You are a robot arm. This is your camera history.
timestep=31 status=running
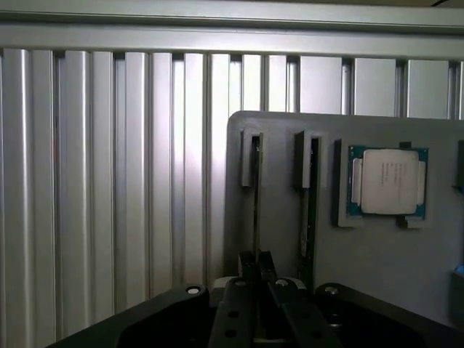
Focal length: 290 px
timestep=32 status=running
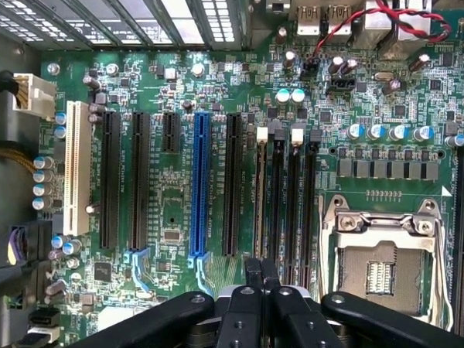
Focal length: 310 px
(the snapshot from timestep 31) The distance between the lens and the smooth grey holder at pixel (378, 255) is 7.8 in.
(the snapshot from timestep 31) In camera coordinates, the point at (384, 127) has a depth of 7.8 in.
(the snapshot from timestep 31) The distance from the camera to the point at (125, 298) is 7.8 in.
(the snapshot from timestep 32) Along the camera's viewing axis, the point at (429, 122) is 7.4 in out.
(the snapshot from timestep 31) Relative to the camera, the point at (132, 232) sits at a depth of 7.8 in.
